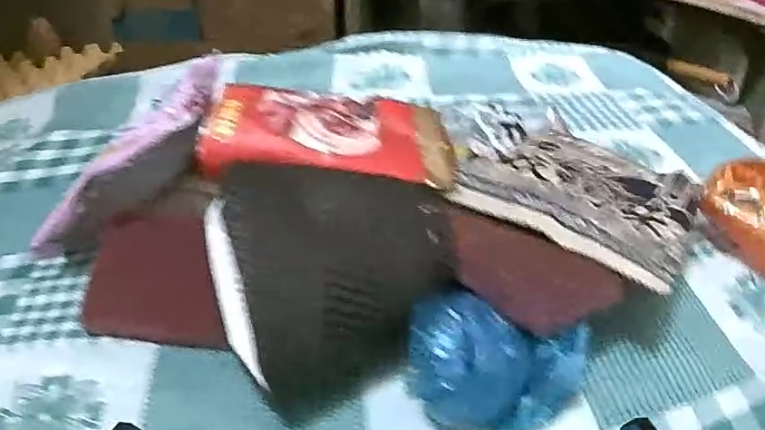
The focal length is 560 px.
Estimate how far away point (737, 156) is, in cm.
35.6
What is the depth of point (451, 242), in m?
0.190
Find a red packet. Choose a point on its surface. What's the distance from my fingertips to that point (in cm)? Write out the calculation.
Where the fingertips would meet: pixel (378, 417), depth ≈ 13.1 cm
Red packet: pixel (382, 137), depth ≈ 24.0 cm
Ahead = object depth - fingertip depth = 24.0 - 13.1 = 10.9 cm
Right of the fingertips ≈ 0.1 cm
Down from the fingertips ≈ -9.3 cm
Total distance = √(ahead² + right² + down²) = √(10.9² + 0.1² + (-9.3)²) = 14.3 cm
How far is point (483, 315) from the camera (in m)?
0.171
